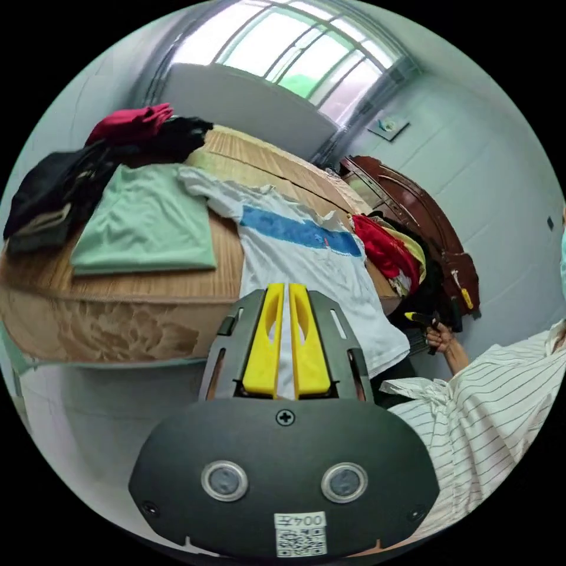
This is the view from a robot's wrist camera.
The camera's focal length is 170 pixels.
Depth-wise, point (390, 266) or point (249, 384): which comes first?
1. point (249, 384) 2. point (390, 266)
1. point (249, 384)
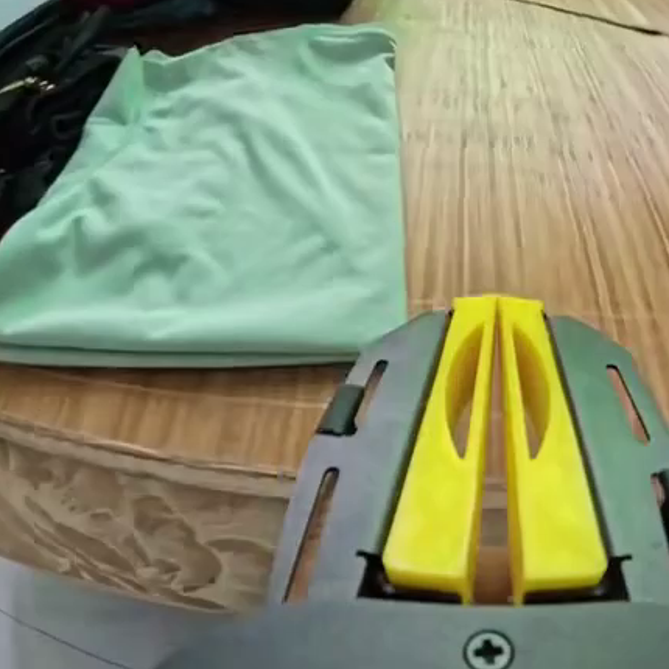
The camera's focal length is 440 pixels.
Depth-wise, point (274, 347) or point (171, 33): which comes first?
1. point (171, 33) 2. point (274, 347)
2. point (274, 347)
